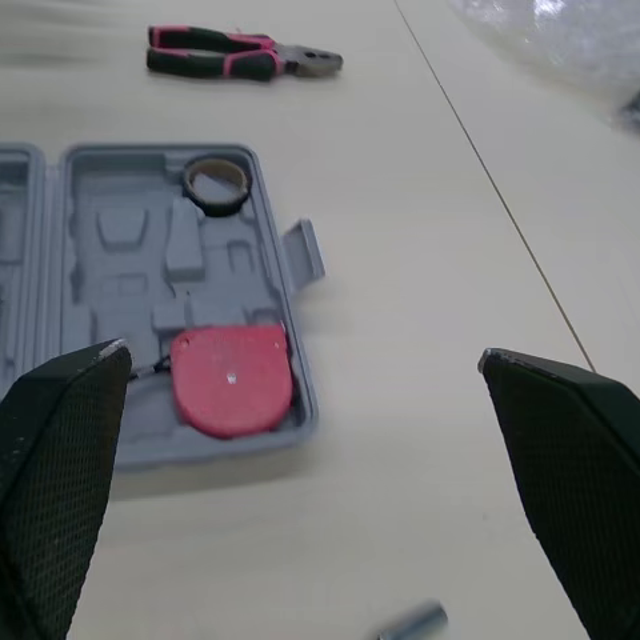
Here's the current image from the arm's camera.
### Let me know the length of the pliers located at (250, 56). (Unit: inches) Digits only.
5.8

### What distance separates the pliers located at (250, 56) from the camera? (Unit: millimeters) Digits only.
387

